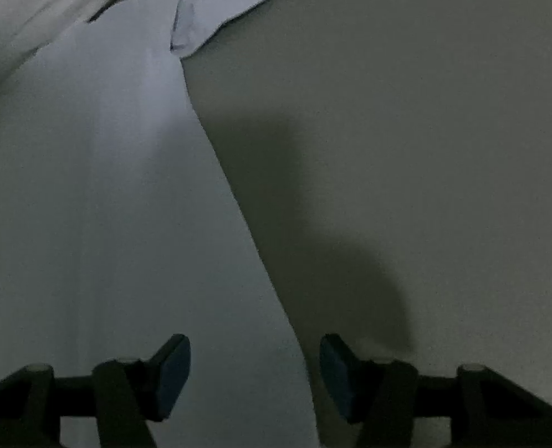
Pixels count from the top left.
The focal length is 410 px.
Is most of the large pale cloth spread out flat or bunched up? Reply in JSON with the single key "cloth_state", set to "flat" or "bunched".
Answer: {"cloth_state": "flat"}
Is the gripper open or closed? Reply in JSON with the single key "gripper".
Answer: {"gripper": "open"}
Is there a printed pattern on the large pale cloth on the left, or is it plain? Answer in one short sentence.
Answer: The pale cloth is plain, with no printed pattern to be seen.
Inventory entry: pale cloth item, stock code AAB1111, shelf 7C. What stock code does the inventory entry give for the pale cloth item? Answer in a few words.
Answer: Stock code AAB1111
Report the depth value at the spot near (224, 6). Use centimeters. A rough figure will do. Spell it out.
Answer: thirty-three centimetres
